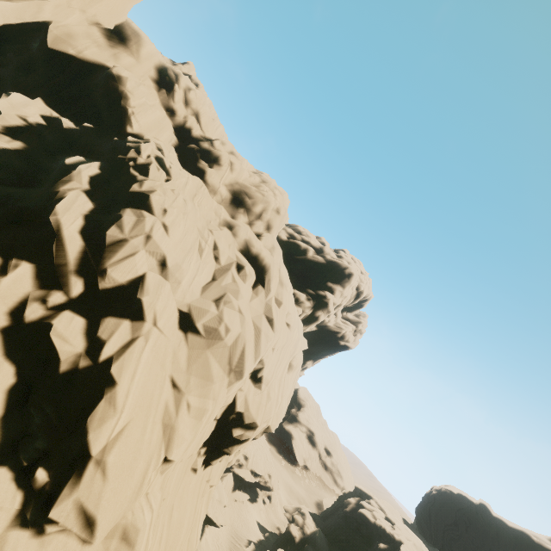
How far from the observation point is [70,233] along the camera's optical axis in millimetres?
12102

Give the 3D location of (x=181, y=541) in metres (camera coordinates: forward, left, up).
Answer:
(14.25, 4.88, -13.74)

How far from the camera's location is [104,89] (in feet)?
68.7

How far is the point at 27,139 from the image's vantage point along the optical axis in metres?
15.3

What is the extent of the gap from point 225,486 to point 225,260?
1937 inches

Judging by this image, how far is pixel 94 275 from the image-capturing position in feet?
40.8

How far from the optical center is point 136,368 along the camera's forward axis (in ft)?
37.1

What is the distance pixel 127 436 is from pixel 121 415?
78cm

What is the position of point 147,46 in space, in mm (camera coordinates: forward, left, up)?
(26031, 12080, 21679)

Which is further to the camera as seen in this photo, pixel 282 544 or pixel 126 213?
pixel 282 544

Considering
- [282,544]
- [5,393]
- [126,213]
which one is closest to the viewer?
[5,393]

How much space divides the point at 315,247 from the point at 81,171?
1236 inches

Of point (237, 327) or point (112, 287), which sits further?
point (237, 327)

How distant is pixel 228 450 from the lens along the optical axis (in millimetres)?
17031

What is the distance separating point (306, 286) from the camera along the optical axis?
3838 cm

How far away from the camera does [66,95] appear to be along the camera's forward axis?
65.0 ft

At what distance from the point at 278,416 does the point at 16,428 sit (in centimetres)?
1563

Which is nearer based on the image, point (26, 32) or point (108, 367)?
point (108, 367)

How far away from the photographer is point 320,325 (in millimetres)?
45594

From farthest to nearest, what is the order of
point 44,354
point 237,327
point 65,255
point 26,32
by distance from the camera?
point 26,32
point 237,327
point 65,255
point 44,354

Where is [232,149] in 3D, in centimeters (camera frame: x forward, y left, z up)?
(2958, 467, 1354)

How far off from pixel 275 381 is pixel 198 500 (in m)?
8.20

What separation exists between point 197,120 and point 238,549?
58.8 meters
